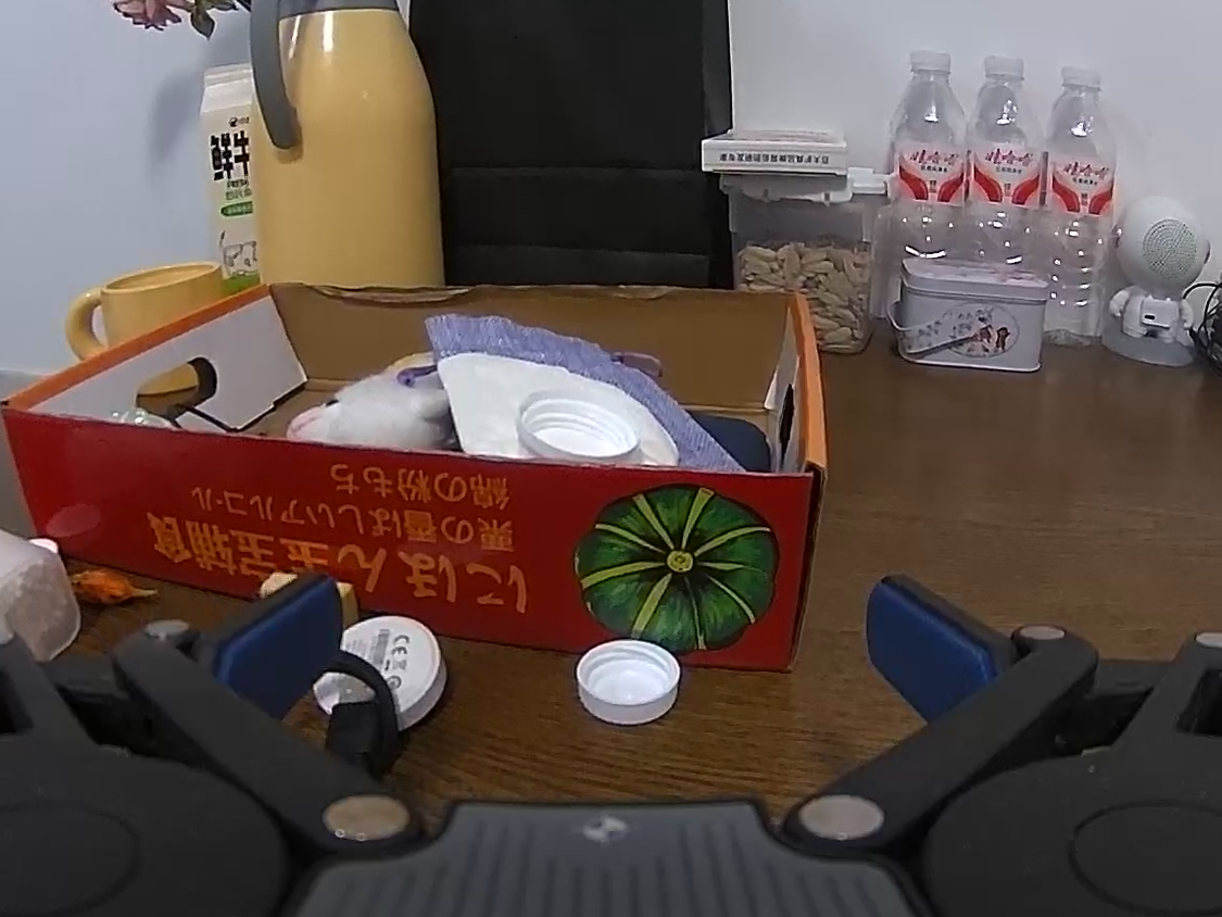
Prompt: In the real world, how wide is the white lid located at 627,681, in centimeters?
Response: 2.9 centimeters

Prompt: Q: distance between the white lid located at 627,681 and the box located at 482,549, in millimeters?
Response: 59 millimeters

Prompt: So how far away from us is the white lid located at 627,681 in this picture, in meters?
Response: 0.224 meters

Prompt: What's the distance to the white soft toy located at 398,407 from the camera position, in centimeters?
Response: 28.9 centimeters

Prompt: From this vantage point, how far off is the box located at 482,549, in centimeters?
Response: 23.9 centimeters

